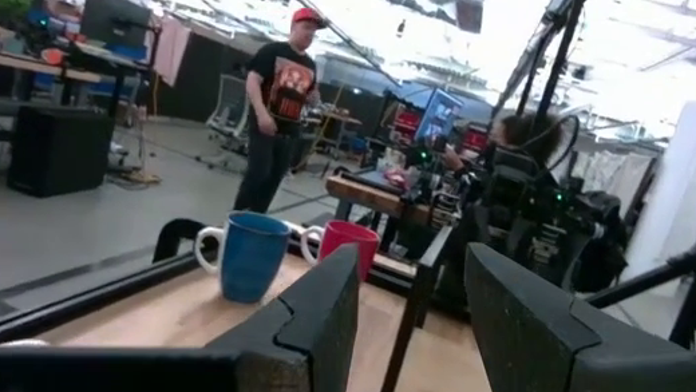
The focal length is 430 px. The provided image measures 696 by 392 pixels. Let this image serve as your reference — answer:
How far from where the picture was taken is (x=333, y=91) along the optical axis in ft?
17.81

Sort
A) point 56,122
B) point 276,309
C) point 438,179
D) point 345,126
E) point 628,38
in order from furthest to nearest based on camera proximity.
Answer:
point 345,126, point 628,38, point 56,122, point 438,179, point 276,309

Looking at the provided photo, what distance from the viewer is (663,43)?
4.12 metres

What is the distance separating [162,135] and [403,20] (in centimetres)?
329.3

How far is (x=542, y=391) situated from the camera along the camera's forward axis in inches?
2.64

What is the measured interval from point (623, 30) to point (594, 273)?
3.66m

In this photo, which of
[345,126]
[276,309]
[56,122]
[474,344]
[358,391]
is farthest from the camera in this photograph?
[345,126]

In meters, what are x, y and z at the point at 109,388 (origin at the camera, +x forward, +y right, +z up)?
(0.036, -0.019, -0.015)

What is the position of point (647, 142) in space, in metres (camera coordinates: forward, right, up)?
(4.556, 3.331, 0.596)

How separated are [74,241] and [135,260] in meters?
0.37

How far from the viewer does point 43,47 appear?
3.40m

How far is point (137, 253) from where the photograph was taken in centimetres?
265.7

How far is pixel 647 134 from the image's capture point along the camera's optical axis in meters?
4.54

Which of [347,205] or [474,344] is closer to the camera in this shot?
[474,344]

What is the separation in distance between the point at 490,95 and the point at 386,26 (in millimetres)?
1446

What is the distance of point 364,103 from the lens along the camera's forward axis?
5373 mm

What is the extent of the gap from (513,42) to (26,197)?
463.3 centimetres

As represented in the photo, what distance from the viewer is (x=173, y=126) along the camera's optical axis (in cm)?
571.7

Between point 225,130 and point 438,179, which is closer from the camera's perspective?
point 438,179

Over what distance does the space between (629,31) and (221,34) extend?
14.958ft

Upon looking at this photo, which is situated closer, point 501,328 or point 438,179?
point 501,328

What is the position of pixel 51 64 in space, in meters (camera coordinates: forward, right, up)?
(3.246, -2.135, 0.950)

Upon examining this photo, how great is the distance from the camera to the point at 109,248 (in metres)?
2.64
